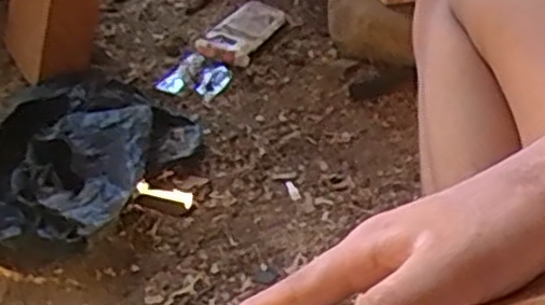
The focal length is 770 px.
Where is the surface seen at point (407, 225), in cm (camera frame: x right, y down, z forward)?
(5.3, 2.9, 30.4)

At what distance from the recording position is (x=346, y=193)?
0.759 meters

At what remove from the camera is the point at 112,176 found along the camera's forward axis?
0.756 meters

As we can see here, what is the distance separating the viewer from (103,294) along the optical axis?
2.307 ft

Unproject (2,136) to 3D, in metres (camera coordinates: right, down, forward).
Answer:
(-0.283, -0.017, 0.812)

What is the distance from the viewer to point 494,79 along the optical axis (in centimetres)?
43.4

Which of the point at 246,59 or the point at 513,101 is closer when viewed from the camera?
the point at 513,101

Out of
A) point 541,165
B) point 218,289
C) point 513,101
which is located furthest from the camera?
point 218,289

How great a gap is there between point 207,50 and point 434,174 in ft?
1.743

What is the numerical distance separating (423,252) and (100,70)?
708 mm

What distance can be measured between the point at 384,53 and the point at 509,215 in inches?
25.07

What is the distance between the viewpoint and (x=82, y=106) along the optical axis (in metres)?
0.847

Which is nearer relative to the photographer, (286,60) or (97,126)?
(97,126)

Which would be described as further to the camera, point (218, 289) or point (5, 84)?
point (5, 84)

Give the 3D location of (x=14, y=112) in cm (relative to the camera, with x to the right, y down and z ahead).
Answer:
(-27.9, -4.3, 83.6)

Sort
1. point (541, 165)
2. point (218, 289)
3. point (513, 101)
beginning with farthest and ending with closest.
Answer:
point (218, 289) > point (513, 101) > point (541, 165)

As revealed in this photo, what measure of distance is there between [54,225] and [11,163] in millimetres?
118

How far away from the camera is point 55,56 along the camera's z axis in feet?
3.041

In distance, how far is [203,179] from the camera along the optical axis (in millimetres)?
786

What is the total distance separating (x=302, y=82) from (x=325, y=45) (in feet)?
0.277

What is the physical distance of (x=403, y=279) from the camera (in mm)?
268

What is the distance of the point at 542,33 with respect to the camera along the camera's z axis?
41.8 cm

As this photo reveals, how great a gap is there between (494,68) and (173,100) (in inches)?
20.88
